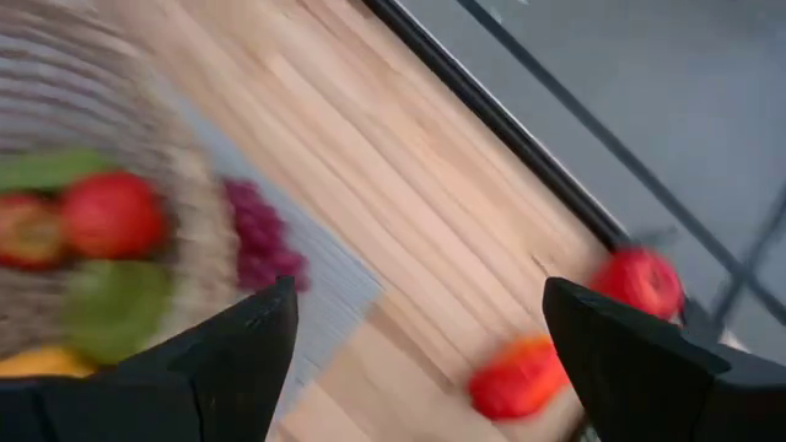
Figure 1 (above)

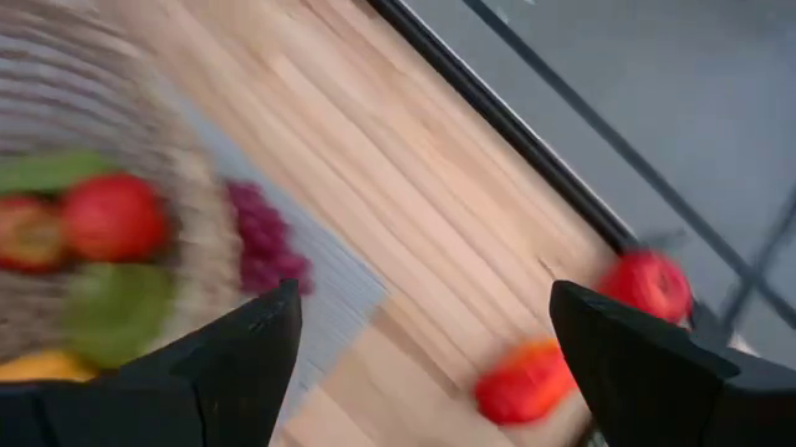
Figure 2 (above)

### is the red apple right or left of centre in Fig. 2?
left

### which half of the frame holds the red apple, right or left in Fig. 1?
left

